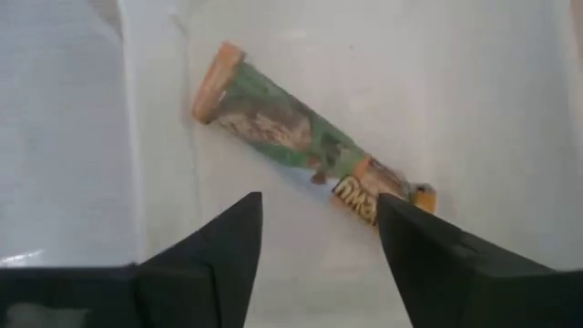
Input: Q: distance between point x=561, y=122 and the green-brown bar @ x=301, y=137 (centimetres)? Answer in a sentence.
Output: As the crow flies, point x=561, y=122 to the green-brown bar @ x=301, y=137 is 14.1cm.
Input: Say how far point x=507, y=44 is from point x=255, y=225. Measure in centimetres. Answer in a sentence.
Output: Going straight from point x=507, y=44 to point x=255, y=225 covers 16.9cm.
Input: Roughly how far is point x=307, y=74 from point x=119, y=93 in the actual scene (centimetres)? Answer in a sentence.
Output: Between point x=307, y=74 and point x=119, y=93, the distance is 10.6cm.
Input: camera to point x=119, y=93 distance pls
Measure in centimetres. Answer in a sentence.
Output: Point x=119, y=93 is at a depth of 16.7cm.
